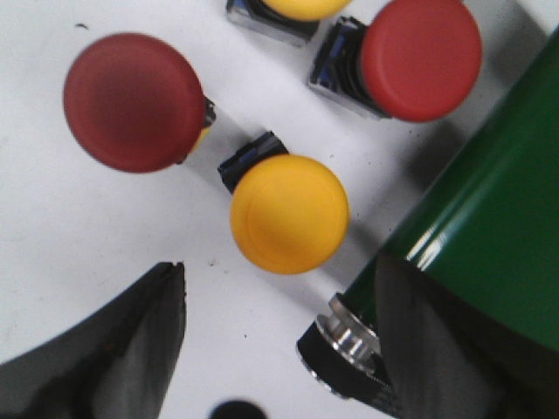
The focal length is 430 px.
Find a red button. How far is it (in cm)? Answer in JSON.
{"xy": [134, 108], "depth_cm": 12.0}
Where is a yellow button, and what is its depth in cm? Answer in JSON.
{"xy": [290, 209], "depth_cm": 13.3}
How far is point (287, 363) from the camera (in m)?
0.228
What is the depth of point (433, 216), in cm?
15.1
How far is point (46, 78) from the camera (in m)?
0.184
